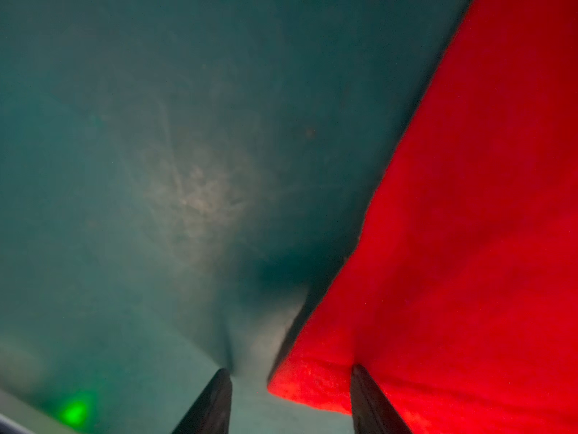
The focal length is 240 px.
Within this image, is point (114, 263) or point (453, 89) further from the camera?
point (114, 263)

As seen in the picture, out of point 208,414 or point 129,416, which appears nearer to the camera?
point 208,414

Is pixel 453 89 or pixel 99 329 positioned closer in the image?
pixel 453 89

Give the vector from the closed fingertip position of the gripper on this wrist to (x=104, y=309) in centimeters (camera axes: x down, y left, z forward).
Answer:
(-1.9, 7.3, 0.3)

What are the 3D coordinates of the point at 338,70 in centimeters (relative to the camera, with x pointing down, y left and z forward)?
(-3.4, -1.3, 6.2)

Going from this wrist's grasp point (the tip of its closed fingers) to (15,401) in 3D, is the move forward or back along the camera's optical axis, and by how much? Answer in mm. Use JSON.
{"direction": "forward", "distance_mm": 28}

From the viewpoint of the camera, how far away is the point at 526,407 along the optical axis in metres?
0.099

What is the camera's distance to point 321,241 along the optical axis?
79 millimetres

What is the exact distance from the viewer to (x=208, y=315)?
9.4 centimetres

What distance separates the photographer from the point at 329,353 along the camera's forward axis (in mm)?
95

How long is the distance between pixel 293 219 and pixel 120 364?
0.102 m

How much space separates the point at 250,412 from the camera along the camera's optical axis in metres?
0.114

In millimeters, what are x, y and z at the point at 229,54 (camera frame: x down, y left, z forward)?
(-38, 15, 62)

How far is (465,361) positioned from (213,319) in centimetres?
9.9

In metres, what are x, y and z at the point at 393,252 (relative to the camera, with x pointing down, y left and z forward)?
(0.011, -0.034, 0.078)

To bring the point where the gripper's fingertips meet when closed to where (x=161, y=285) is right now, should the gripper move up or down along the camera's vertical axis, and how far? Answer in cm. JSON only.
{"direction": "up", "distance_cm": 3.0}

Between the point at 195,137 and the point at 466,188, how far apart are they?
0.079 m

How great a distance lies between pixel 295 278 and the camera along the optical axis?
0.085 m

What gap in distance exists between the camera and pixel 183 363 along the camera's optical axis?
0.104 metres

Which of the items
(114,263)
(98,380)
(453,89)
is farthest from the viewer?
(98,380)

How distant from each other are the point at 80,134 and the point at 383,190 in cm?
8.9

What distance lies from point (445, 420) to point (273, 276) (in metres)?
0.101

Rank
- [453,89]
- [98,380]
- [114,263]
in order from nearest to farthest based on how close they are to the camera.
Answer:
[453,89] < [114,263] < [98,380]

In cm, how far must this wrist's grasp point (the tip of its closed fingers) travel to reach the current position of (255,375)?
2.1

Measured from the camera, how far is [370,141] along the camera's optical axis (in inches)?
2.66

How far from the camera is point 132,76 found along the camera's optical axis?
0.212 feet

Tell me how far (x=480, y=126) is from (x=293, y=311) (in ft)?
0.257
